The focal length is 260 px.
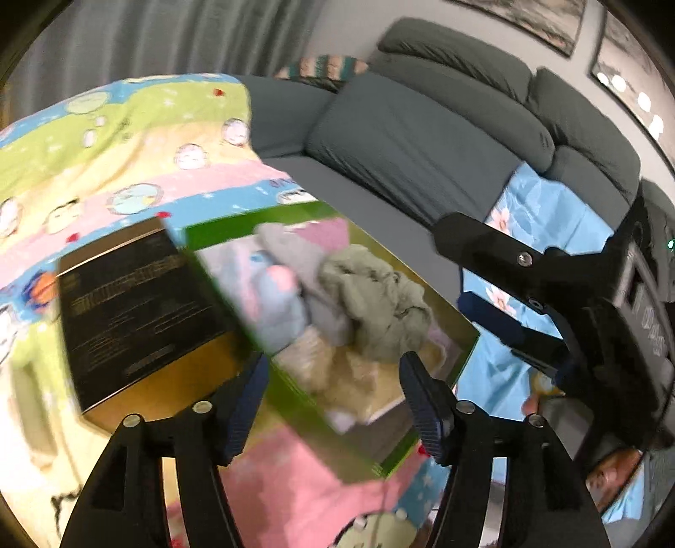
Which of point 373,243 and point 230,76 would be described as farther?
point 230,76

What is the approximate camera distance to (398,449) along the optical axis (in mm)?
158

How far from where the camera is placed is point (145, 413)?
0.123 metres

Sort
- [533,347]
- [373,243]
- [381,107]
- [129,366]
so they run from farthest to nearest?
[381,107]
[373,243]
[533,347]
[129,366]

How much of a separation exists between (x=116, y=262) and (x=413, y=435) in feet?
0.825

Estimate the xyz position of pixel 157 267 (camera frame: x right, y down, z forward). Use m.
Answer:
(-0.125, -0.015, 0.152)

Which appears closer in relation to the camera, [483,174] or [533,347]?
[533,347]

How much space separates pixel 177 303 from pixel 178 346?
1.20 inches

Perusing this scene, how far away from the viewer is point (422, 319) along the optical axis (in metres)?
0.197

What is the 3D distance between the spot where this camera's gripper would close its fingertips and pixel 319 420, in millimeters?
47

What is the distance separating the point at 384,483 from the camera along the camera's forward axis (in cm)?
17.3

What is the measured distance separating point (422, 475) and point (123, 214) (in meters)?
0.502

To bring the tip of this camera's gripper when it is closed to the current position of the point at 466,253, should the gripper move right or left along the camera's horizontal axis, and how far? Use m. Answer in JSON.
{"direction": "right", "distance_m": 0.045}

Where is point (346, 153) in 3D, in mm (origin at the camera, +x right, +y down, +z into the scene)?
(32, -360, 626)

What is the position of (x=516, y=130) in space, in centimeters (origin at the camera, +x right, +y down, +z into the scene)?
(53.8, -46.6, 51.9)

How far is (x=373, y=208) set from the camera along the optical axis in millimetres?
582

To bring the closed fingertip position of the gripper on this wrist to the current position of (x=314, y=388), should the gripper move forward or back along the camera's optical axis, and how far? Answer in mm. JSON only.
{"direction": "forward", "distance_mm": 42}

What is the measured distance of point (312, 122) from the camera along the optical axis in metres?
0.704

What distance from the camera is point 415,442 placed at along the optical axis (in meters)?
0.140

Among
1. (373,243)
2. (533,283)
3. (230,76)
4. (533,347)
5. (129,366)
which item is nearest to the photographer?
(533,283)

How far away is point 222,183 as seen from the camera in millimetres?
420

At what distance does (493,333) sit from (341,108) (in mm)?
726

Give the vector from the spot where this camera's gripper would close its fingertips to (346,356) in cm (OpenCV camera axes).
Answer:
(0.9, 1.6, 5.8)

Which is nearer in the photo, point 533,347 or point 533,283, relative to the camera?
point 533,283

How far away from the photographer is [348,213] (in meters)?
0.514

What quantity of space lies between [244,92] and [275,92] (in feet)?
0.481

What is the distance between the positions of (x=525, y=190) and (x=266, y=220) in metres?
0.592
